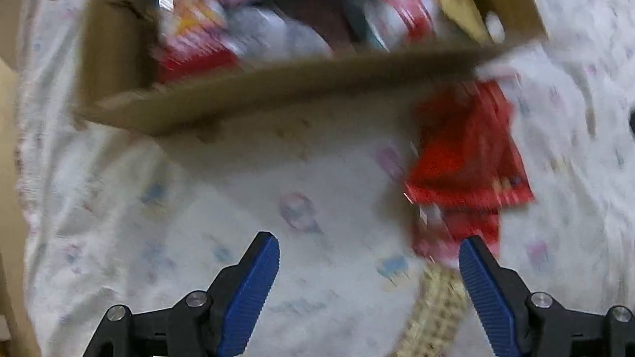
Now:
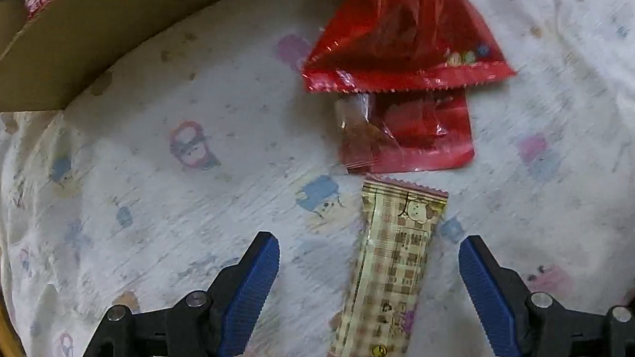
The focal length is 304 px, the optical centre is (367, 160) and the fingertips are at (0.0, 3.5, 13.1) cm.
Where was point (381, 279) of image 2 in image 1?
[430, 328]
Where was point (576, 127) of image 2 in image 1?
[570, 238]
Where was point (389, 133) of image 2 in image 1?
[449, 233]
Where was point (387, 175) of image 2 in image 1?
[443, 261]
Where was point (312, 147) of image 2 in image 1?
[392, 232]
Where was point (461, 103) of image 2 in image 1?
[496, 217]
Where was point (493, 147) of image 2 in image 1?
[511, 248]
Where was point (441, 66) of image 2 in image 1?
[488, 191]
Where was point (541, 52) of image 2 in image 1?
[554, 182]
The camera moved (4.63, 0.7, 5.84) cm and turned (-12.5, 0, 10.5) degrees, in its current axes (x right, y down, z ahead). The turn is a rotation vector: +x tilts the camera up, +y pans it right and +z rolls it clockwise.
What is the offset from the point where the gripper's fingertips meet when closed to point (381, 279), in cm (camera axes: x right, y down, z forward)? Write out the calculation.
Same point in image 1: (430, 328)
Lens distortion: too large to triangulate
Estimated depth ≈ 12.1 cm
Right of the camera ≈ 0.6 cm
Down from the camera ≈ 5.0 cm
From the fingertips = (right, down, depth) − fingertips = (0.6, 5.0, 12.1) − (0.0, 3.5, 13.1) = (0.6, 1.5, -1.0) cm
Would the fingertips close on that exact spot? maybe
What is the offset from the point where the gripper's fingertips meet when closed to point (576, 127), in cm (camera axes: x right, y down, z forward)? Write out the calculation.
Same point in image 1: (570, 238)
Lens distortion: too large to triangulate
Estimated depth ≈ 14.0 cm
Right of the camera ≈ 11.7 cm
Down from the camera ≈ -1.8 cm
From the fingertips = (right, down, depth) − fingertips = (11.7, -1.8, 14.0) − (0.0, 3.5, 13.1) = (11.7, -5.3, 0.9) cm
Would the fingertips close on that exact spot? no
